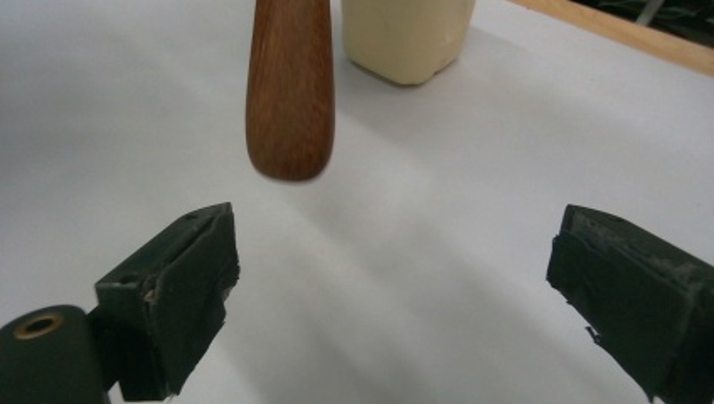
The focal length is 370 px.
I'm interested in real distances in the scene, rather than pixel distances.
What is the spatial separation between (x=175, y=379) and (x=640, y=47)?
0.471m

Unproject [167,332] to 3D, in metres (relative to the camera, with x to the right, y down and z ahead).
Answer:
(-0.033, 0.023, 0.063)

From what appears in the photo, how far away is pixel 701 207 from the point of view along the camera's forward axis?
22.0 centimetres

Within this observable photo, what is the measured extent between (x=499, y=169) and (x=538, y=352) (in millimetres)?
115

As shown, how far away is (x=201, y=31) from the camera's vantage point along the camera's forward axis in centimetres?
33.6

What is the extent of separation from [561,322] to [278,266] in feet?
0.474

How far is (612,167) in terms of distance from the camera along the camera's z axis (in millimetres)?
239

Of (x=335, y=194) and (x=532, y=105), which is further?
(x=532, y=105)

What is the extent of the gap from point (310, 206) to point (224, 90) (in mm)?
135

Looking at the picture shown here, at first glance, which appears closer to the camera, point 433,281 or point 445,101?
point 433,281

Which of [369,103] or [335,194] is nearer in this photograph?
[335,194]

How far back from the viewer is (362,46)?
0.277 meters

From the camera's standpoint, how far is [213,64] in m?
0.305

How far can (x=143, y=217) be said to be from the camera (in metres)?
0.212

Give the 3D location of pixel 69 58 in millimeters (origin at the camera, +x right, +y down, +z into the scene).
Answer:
(-243, -122, 309)

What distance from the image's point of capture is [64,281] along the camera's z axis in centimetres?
18.8

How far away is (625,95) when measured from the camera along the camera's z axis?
286mm
